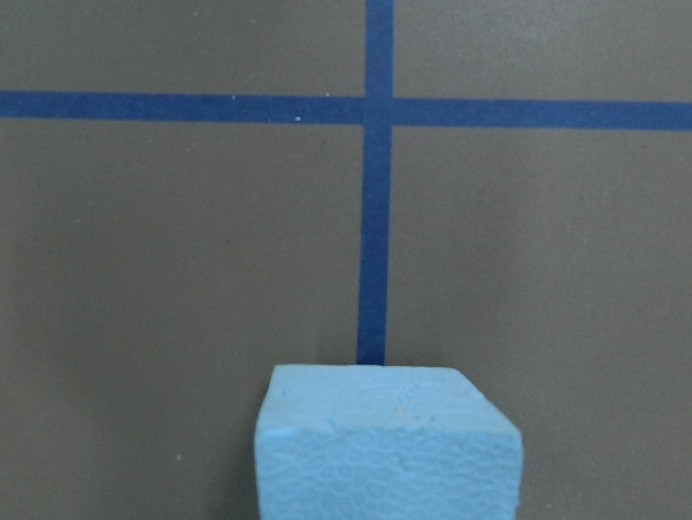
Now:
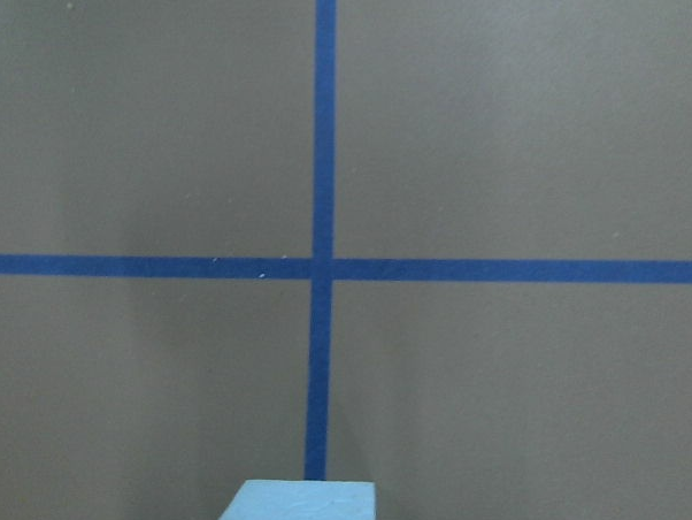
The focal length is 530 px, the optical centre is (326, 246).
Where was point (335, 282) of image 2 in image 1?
[395, 128]
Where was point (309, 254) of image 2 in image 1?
[361, 92]
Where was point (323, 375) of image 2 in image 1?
[378, 249]
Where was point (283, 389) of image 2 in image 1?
[325, 267]
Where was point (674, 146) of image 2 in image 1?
out of view
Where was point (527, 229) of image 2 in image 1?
[646, 62]
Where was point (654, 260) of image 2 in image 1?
out of view
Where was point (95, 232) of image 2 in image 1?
[70, 60]
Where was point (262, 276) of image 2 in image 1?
[298, 120]
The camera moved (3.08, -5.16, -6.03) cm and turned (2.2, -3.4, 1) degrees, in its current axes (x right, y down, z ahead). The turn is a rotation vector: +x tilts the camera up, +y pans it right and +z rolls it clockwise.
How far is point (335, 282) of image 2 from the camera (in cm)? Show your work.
Match in image 1: (395, 128)
Lens distortion: small
Without the rotation = (395, 128) rotated by (-2.2, 3.4, -1) degrees = (425, 147)
Shift in y = 147 - 282 = -135 px
Pixels from centre = 147 - 246 = -99 px
Depth = (focal length * move down - pixels from centre * move ahead) / shift = (530 * (-5.16) - (-99) * (-6.03)) / (-135) = (-2734.8 - 596.97) / (-135) = -3331.77 / (-135) = 24.7 cm
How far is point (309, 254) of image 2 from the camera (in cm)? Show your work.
Match in image 1: (361, 92)
Lens distortion: small
Without the rotation = (361, 92) rotated by (-2.2, 3.4, -1) degrees = (390, 112)
Shift in y = 112 - 254 = -142 px
Pixels from centre = 112 - 246 = -134 px
Depth = (focal length * move down - pixels from centre * move ahead) / shift = (530 * (-5.16) - (-134) * (-6.03)) / (-142) = (-2734.8 - 808.02) / (-142) = -3542.82 / (-142) = 24.9 cm
